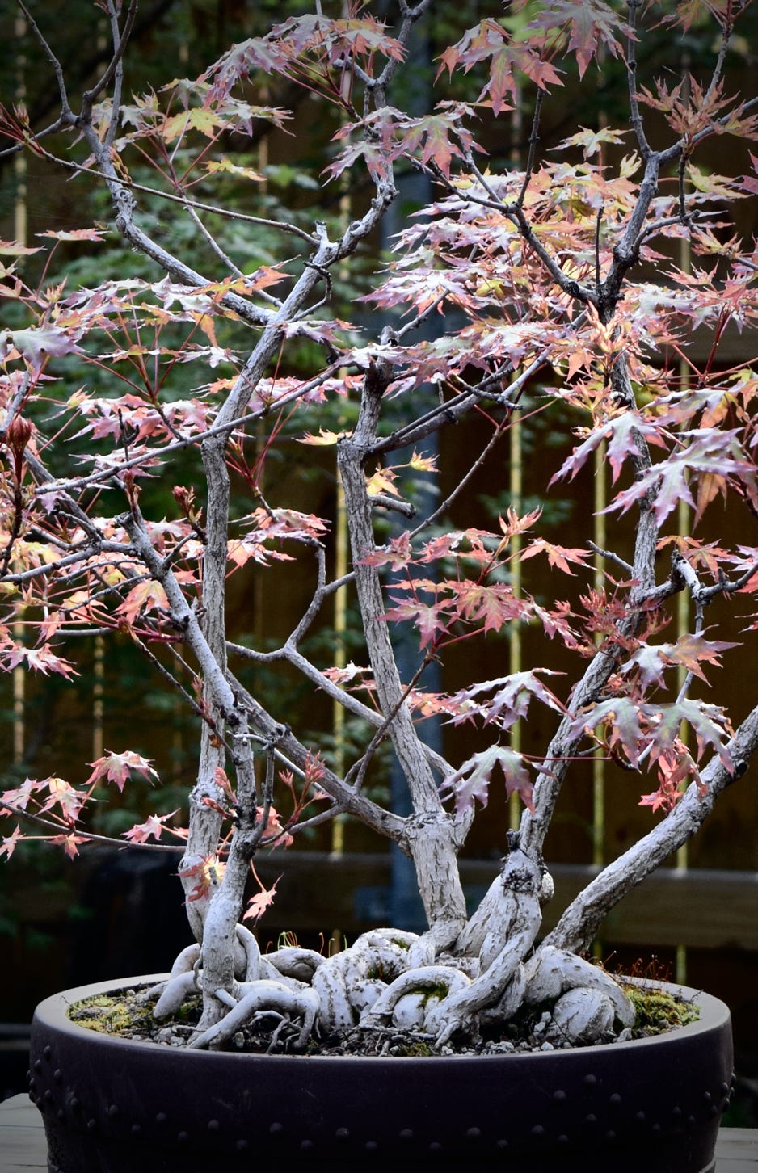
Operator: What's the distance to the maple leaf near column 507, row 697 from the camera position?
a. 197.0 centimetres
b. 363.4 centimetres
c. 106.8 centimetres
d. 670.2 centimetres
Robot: c. 106.8 centimetres
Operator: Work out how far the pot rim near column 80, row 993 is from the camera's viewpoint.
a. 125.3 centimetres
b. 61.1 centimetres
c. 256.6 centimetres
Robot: a. 125.3 centimetres
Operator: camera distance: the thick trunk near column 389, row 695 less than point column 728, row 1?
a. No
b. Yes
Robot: a. No
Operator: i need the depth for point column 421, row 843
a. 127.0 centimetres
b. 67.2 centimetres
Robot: a. 127.0 centimetres
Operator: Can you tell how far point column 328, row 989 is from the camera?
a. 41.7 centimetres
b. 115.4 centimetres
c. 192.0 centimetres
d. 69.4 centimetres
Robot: b. 115.4 centimetres
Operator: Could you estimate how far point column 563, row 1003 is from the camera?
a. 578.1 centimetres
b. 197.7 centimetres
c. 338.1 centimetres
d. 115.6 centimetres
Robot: d. 115.6 centimetres
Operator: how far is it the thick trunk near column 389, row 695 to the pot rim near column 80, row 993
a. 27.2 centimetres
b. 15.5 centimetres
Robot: a. 27.2 centimetres
